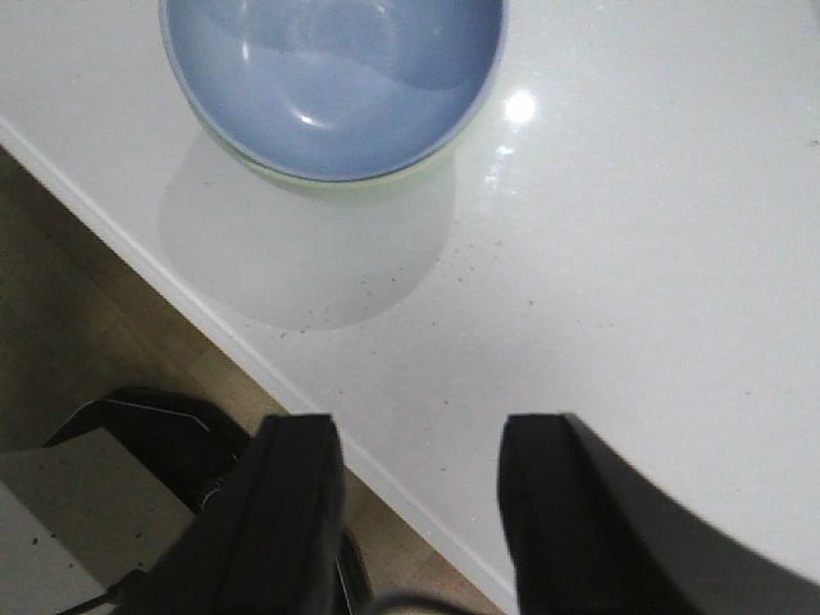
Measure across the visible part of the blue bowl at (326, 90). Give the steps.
Actual span ≈ 11.9 cm
Edges: (183, 90), (484, 90)
Span in pixels = 484 - 183 = 301 px
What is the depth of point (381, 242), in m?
0.307
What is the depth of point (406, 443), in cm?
28.3
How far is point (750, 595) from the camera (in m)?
0.067
